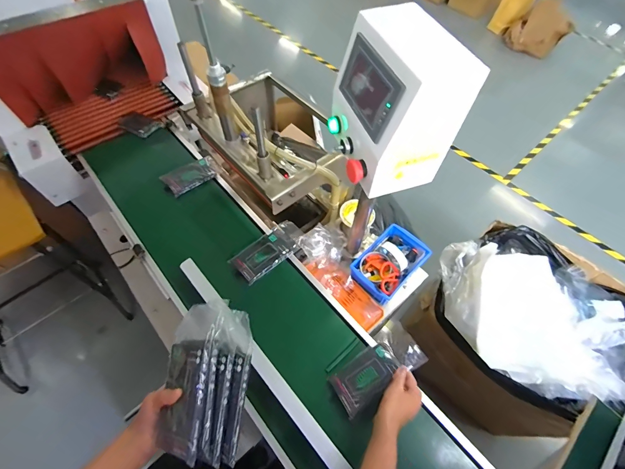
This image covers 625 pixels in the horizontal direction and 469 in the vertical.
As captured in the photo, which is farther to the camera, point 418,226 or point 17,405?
point 418,226

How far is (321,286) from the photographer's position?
30.18 inches

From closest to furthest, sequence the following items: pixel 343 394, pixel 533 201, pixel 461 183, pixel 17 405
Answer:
1. pixel 343 394
2. pixel 17 405
3. pixel 533 201
4. pixel 461 183

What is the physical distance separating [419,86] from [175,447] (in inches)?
21.28

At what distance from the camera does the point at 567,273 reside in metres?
1.032

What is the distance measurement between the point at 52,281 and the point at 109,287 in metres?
0.286

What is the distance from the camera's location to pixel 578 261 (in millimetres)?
1014

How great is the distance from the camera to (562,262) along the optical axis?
1.049 meters

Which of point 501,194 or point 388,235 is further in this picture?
point 501,194

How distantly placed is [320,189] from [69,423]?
1346 millimetres

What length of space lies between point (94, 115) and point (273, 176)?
806 millimetres

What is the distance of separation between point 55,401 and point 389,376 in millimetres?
1363

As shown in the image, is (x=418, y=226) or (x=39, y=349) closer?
(x=39, y=349)

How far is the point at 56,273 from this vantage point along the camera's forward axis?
136.1 cm

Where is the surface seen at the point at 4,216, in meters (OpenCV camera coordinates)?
(-0.847, -0.049, 0.845)

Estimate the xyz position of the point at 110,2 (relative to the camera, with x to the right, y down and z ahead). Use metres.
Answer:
(-0.578, -0.664, 0.881)

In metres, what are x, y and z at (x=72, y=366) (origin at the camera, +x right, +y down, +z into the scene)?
(-0.982, 0.539, 1.257)

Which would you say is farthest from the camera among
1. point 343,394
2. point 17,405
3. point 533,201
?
point 533,201

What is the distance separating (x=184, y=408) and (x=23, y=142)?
1.017 metres

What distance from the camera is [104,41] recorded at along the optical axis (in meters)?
0.945

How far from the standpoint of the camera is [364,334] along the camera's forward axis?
0.683 m

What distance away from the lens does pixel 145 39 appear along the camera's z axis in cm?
100.4

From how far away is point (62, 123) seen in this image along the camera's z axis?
1.011 meters
